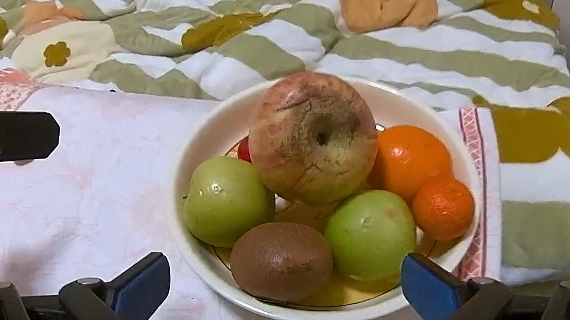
Sweeping your eyes across from the right edge, would the mandarin @ (443, 207) be seen before or after the midpoint?
A) after
B) before
Answer: B)
If detections are sorted by top-left-origin y in ascending order, which comes first, the kiwi or the mandarin @ (443, 207)?
A) the mandarin
B) the kiwi
Answer: A)
If the wrist camera were aimed at the mandarin @ (443, 207), which way should it pan to aim at the kiwi, right or left?
A) left
B) right
Answer: A)
